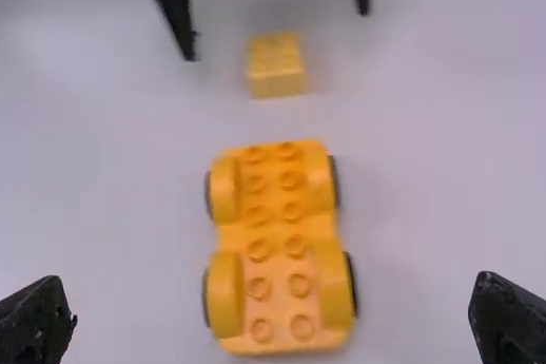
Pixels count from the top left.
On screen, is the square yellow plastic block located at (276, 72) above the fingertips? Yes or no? yes
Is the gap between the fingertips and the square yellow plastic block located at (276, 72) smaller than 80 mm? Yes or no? no
